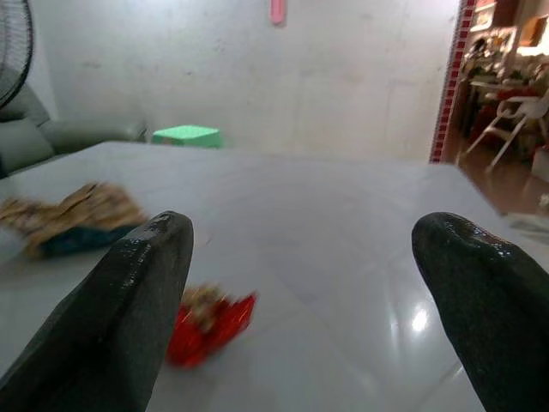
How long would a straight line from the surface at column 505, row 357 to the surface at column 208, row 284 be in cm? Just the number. 26.2
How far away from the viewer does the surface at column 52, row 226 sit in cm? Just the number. 34.2
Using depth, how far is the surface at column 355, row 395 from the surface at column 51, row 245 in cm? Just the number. 30.6
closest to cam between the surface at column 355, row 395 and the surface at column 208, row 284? surface at column 355, row 395
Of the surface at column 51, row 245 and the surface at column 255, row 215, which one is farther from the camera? surface at column 255, row 215
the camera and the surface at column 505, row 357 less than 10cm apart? Yes
